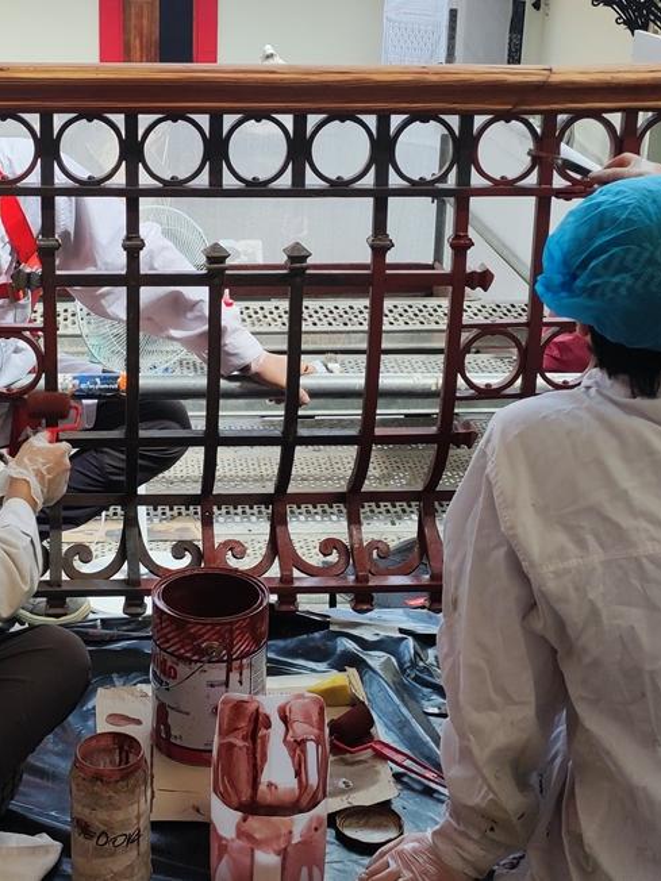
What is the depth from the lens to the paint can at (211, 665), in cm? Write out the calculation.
Opposite edges: (209, 568), (207, 765)
Physical size across the view: about 26.1 cm
Apparent size = sqrt((209 - 207)^2 + (765 - 568)^2) = 197 px
Focal length: about 1400 px
Distance from the camera = focal length * physical size / apparent size = 1400 * 26.1 / 197 = 185.5 cm
